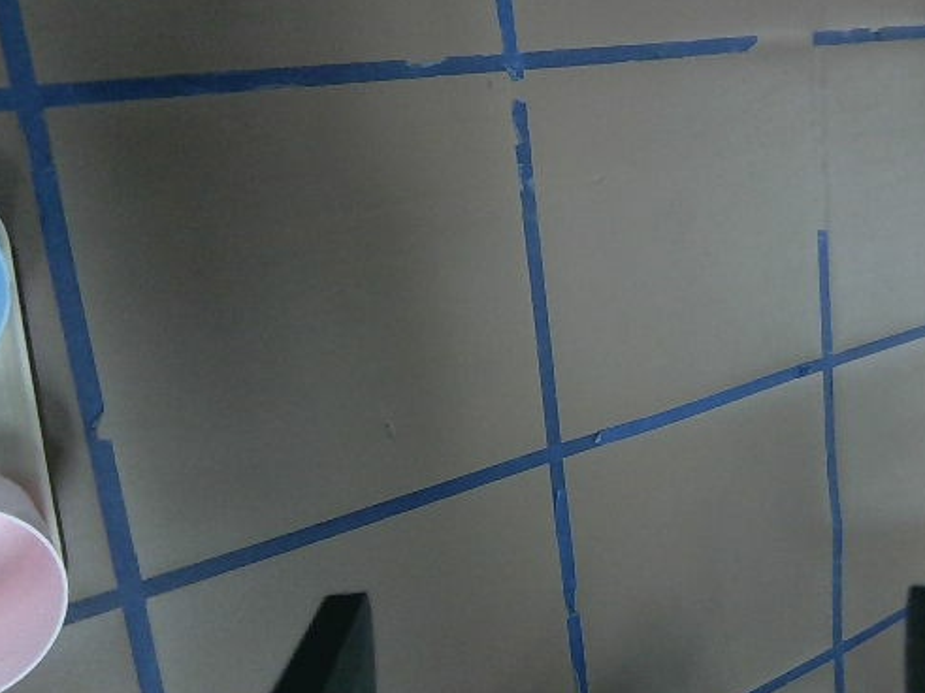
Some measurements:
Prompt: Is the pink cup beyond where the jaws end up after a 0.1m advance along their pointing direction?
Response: yes

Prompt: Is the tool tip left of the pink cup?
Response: no

